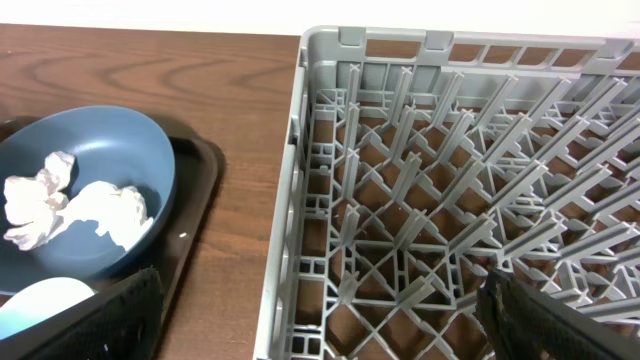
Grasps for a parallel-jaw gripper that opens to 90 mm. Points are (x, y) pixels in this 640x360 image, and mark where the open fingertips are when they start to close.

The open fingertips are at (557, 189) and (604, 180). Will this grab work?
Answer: Yes

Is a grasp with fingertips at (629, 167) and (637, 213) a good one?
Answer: No

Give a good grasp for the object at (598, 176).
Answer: [[557, 175], [603, 195]]

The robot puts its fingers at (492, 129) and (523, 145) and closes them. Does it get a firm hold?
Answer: Yes

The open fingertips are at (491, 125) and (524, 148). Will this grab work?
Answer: Yes

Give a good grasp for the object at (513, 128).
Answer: [[485, 126], [533, 145]]

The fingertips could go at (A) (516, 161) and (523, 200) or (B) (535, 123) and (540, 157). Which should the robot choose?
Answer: A

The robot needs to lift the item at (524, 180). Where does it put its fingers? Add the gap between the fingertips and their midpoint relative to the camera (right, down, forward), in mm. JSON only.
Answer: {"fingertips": [[511, 167], [530, 196]], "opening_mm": 31, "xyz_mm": [188, 3, 297]}

